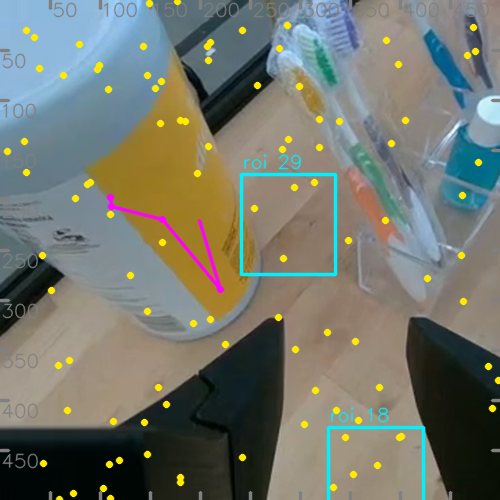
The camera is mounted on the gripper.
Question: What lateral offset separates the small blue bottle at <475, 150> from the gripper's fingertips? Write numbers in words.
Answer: Right by ten centimetres

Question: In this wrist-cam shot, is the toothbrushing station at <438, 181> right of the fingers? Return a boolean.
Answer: True

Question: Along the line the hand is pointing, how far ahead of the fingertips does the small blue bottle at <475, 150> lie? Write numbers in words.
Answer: Nineteen centimetres

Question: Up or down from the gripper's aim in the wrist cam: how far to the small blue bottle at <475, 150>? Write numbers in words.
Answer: Up by two centimetres

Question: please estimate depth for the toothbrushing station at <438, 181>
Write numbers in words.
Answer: Thirty-five centimetres

